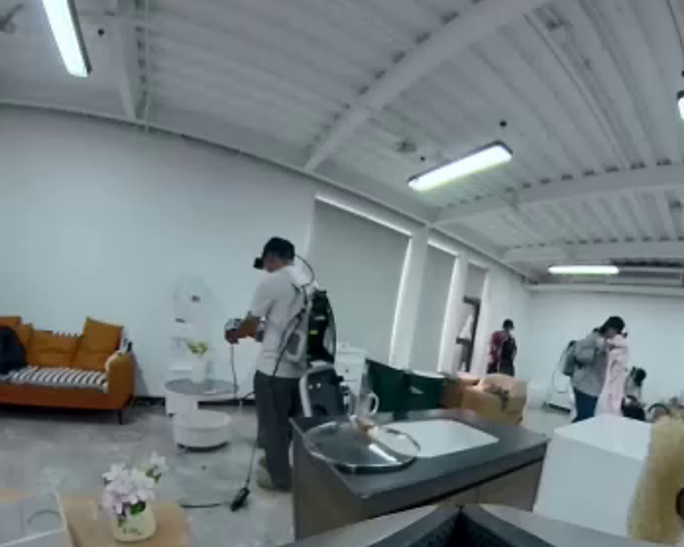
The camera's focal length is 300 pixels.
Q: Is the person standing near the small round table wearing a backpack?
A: Yes, that person has a dark backpack on.
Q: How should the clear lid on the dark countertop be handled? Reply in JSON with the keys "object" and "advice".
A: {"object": "clear lid", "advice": "Lift it by the handle in the middle, keep it level and set it down gently, as it may be glass and could break."}
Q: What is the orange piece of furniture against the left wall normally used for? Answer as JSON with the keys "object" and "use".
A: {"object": "orange sofa", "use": "sitting or lounging on"}
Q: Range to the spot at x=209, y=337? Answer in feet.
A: 10.3 feet
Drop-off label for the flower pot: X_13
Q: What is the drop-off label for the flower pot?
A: X_13
